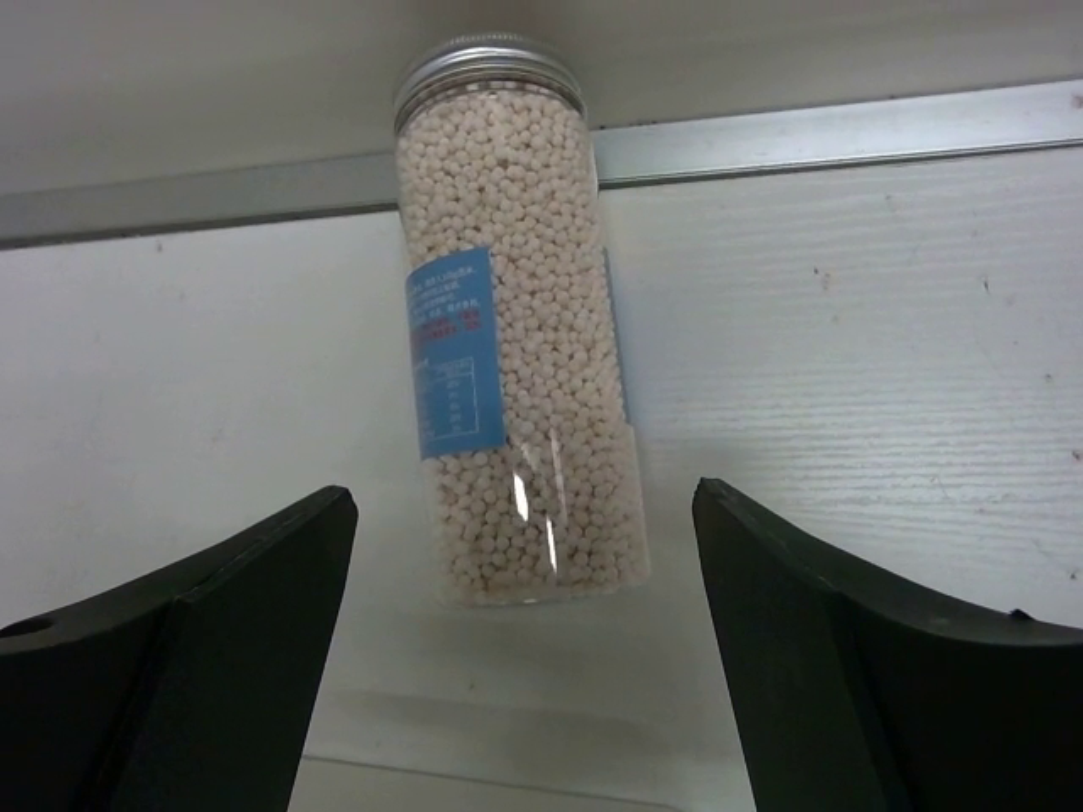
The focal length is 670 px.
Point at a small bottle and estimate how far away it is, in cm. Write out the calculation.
Pixel: (528, 440)
Edges: (476, 36), (547, 598)
Apparent size = sqrt((547 - 476)**2 + (598 - 36)**2) = 566 px
Real size ~ 14.8 cm
Depth = focal length * real size / apparent size = 670 * 14.8 / 566 = 17.5 cm
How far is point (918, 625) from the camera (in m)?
0.068
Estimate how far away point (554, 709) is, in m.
0.205
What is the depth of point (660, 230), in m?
0.215
